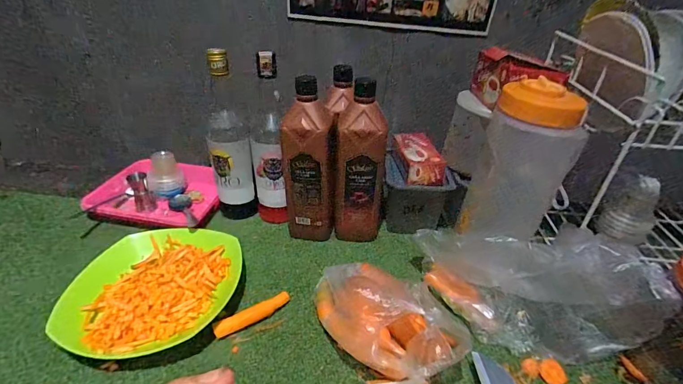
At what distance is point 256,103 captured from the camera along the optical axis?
555mm

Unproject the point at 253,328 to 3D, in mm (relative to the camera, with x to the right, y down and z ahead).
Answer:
(-113, 175, 447)

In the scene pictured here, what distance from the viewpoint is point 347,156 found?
0.50 metres

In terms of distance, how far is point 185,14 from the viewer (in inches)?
56.87

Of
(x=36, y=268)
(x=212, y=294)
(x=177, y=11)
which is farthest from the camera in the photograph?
(x=177, y=11)

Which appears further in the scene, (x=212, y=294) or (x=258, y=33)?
(x=258, y=33)

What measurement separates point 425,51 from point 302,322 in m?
1.40

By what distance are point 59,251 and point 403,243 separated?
0.56 meters

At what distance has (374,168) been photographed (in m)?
0.51

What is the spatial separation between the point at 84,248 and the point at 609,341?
2.525 feet

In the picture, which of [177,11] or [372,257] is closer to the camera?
[372,257]

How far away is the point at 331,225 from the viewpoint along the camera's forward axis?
0.58 m

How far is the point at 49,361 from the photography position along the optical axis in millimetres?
404

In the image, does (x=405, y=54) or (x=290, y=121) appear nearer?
(x=290, y=121)

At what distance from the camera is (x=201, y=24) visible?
1455mm

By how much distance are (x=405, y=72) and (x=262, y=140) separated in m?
1.18

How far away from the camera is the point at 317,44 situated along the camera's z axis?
5.186 ft

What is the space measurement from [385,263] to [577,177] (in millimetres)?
344

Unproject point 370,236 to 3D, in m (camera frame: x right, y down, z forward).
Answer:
(0.049, 0.074, 0.580)

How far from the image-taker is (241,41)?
154.2 cm

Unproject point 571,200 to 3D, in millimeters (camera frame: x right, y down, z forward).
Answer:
(388, 15, 587)

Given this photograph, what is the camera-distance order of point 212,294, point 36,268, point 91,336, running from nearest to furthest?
point 91,336
point 212,294
point 36,268

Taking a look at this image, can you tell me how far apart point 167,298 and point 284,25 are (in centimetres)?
138.6
